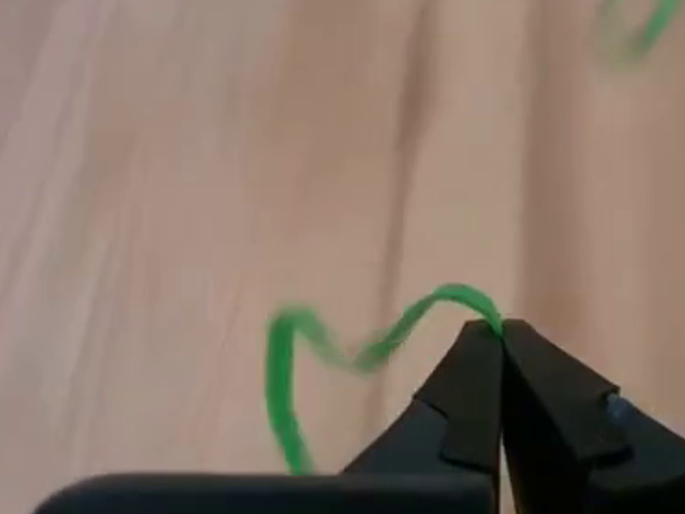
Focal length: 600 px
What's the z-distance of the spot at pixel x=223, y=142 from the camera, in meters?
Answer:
About 0.225 meters from the camera.
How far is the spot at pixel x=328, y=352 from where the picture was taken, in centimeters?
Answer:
19.9 centimeters.
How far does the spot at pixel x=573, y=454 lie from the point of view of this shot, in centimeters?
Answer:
5.8 centimeters.
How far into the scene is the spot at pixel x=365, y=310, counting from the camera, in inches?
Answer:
About 8.0 inches.
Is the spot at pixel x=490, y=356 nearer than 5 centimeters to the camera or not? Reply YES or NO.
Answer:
NO.
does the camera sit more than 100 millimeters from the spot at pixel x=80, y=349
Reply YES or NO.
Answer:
YES.
